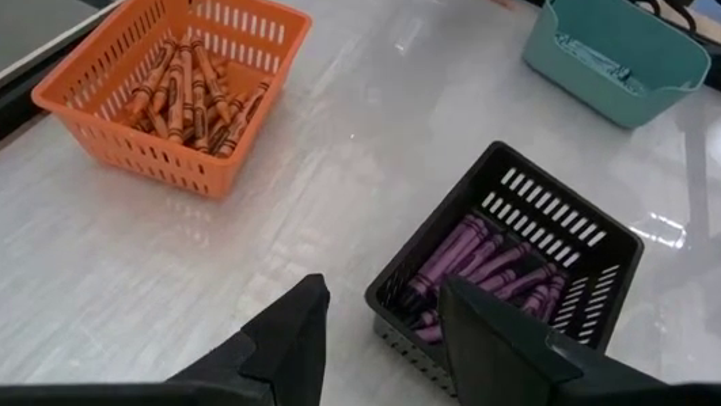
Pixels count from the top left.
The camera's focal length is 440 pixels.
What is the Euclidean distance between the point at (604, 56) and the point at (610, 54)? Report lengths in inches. About 0.2 in, straight-line.
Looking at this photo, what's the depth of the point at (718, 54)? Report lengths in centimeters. Roughly 52.5 cm.
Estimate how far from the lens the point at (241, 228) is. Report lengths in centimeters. 28.1 cm, roughly.
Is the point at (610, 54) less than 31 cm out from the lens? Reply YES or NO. NO
